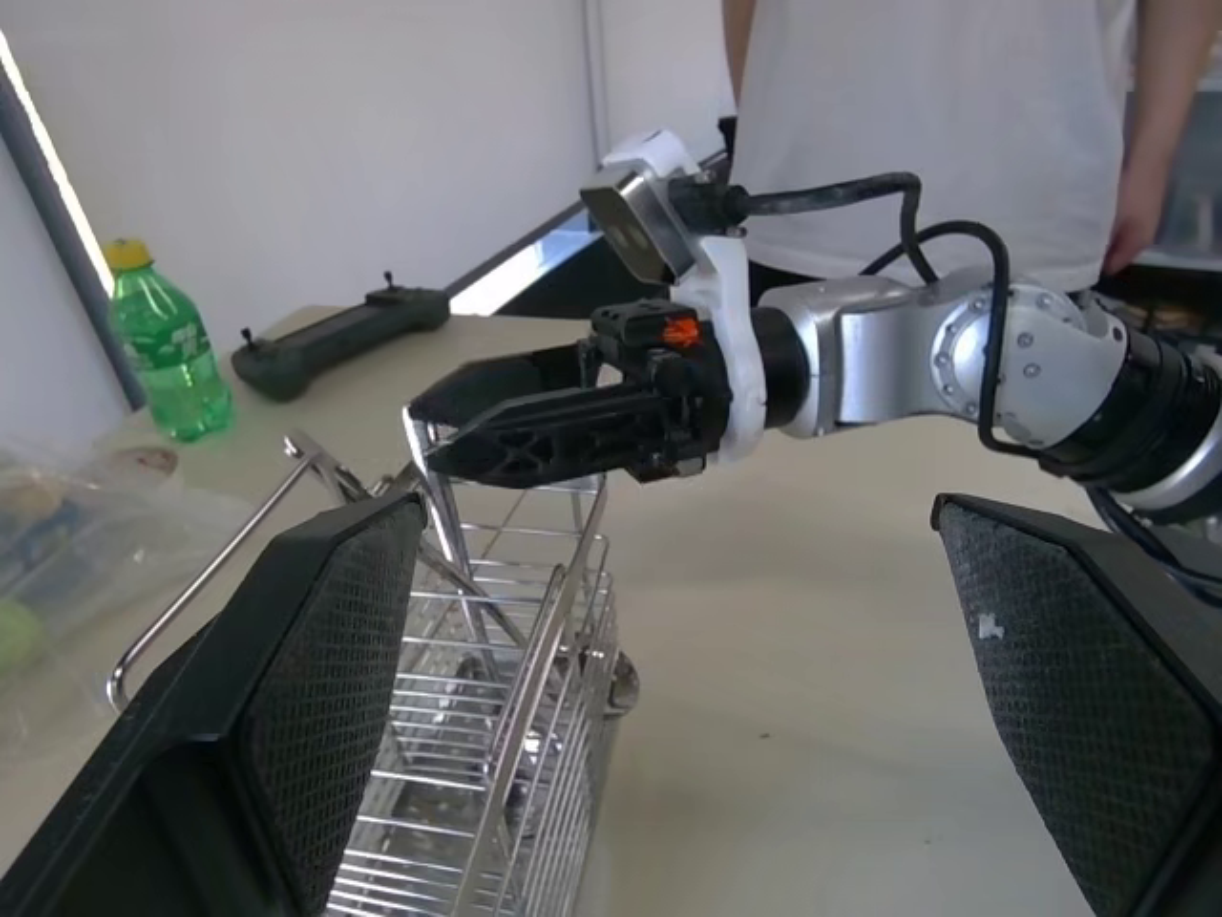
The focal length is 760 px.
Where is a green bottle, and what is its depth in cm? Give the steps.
Location: (155, 316)
Opposite edges: (120, 239), (205, 433)
Size in the image = √((205 − 120)² + (433 − 239)²) = 212 px
Actual size ≈ 15.8 cm
Depth = focal length × actual size ÷ size in the image = 760 × 15.8 ÷ 212 = 56.6 cm
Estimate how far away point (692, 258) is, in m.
0.26
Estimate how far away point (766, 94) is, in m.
0.84
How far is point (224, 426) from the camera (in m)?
0.63
